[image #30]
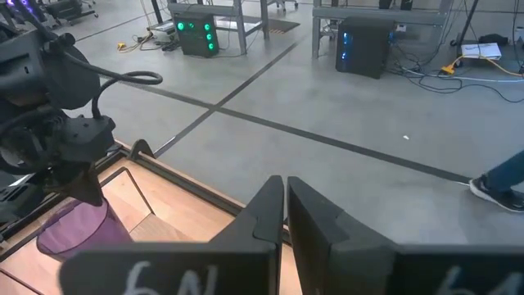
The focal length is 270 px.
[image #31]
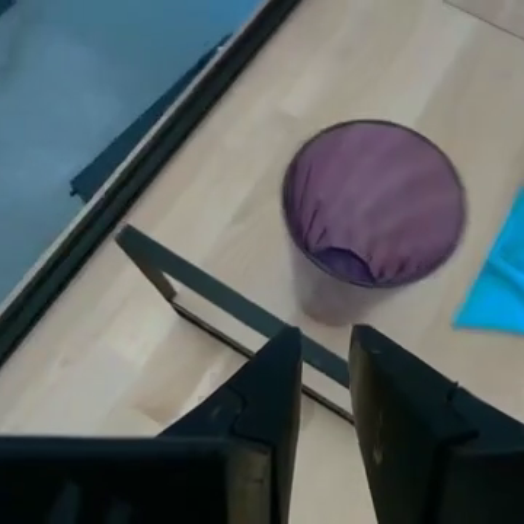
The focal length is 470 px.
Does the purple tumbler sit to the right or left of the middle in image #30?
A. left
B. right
A. left
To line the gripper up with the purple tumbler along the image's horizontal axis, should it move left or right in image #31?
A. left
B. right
B. right
